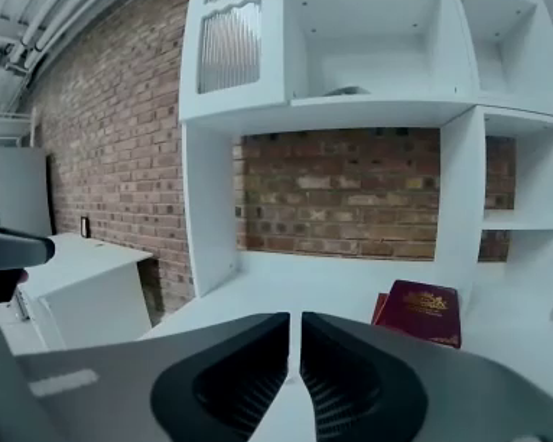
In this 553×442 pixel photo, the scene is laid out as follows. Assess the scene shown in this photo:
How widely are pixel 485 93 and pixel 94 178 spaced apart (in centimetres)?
188.7

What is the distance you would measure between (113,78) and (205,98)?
1.149m

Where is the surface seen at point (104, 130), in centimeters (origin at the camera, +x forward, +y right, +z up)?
(111.0, -108.0, 53.5)

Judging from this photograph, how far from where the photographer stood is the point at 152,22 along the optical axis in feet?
2.813

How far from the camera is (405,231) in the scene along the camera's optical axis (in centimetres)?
66.2

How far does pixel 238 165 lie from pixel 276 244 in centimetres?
34.2

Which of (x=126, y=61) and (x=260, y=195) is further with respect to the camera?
(x=126, y=61)

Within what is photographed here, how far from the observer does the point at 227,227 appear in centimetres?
75.6

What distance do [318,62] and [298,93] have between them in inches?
9.10

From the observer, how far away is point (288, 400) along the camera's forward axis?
297mm

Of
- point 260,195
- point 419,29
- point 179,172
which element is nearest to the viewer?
point 419,29

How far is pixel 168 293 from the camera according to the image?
3.682 feet

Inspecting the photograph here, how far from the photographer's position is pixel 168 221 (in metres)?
1.019

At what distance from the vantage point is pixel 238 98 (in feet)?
1.468

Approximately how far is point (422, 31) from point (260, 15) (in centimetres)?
48.4

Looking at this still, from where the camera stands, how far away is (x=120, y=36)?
0.959 m

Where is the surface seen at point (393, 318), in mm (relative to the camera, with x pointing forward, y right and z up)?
(365, 219, -190)

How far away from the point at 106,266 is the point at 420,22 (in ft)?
4.917

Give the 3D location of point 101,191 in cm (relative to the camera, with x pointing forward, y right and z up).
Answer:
(120.7, -112.8, 17.1)

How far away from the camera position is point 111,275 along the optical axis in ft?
2.827

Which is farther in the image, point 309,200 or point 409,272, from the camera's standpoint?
point 309,200

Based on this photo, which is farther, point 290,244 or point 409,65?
point 290,244

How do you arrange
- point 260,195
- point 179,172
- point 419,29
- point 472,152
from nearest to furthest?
point 472,152 → point 419,29 → point 260,195 → point 179,172
